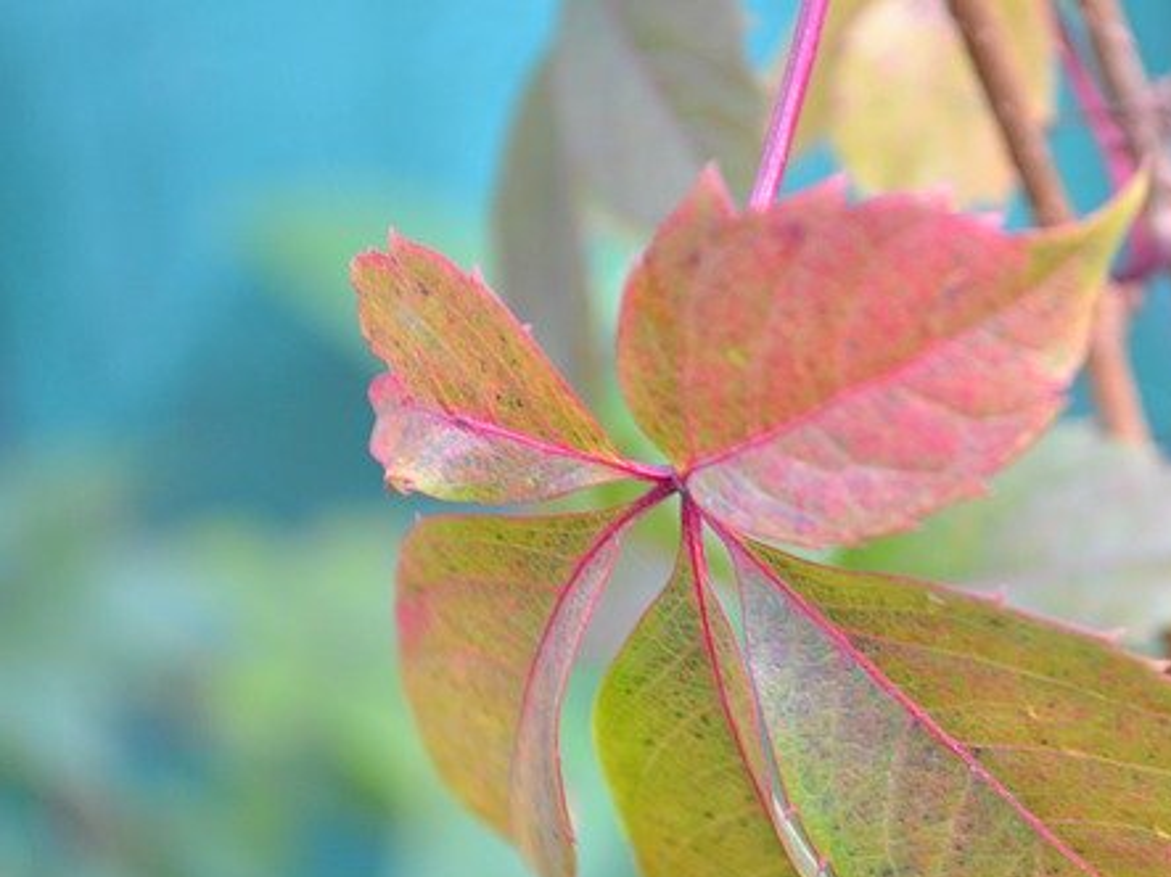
Operator: i need the depth for the pink leaflet located at column 852, row 352
Robot: 237 mm
Operator: i need the depth for the green leaflet located at column 1040, row 809
Robot: 262 mm
Operator: i need the depth for the point at column 638, row 141
Robot: 376 mm
Operator: i need the depth for the point at column 1130, row 854
Robot: 262 mm
Operator: i need the depth for the point at column 490, row 421
Robot: 256 mm
Operator: i need the depth for the point at column 1048, row 677
Robot: 258 mm
